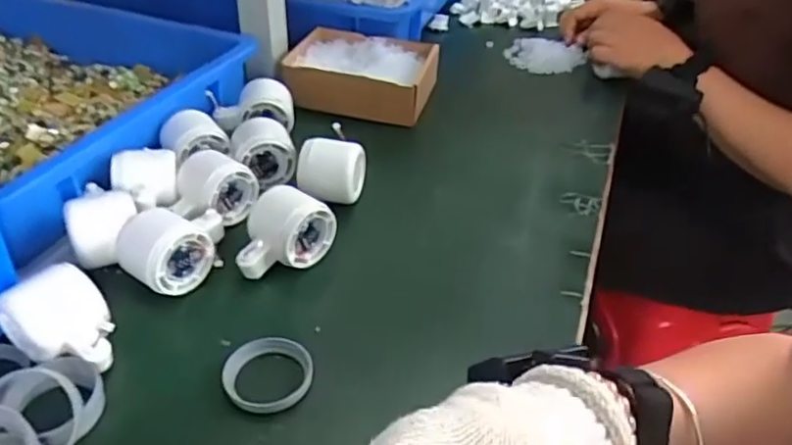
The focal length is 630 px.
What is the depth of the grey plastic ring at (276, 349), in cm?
43.5
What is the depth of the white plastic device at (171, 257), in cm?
50.6
